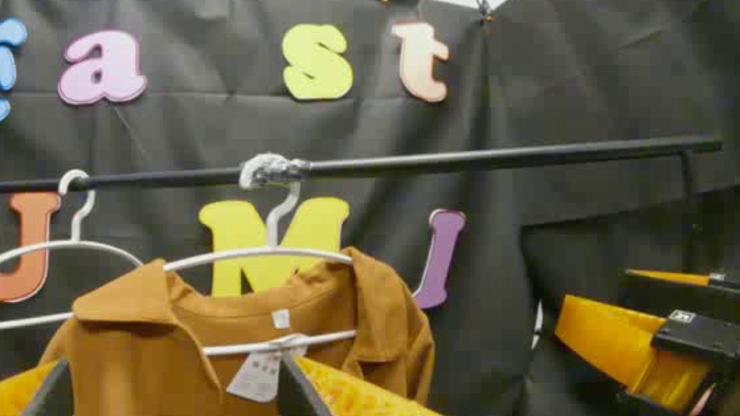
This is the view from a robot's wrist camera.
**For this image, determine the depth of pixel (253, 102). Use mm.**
Pixel (253, 102) lies at roughly 918 mm from the camera.

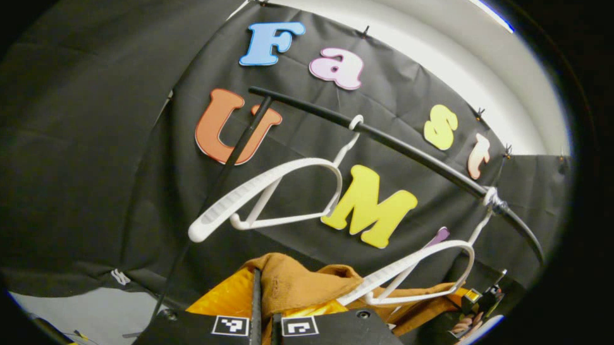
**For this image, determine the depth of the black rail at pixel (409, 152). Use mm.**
The black rail at pixel (409, 152) lies at roughly 240 mm from the camera.

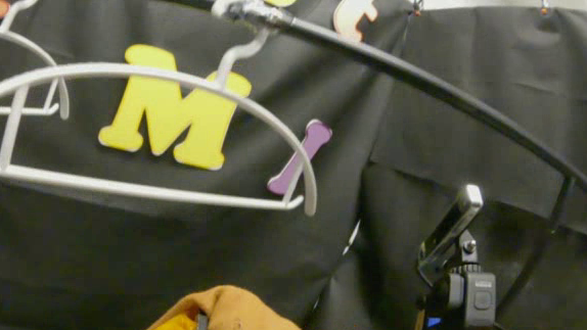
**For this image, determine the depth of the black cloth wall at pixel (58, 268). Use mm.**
The black cloth wall at pixel (58, 268) lies at roughly 627 mm from the camera.

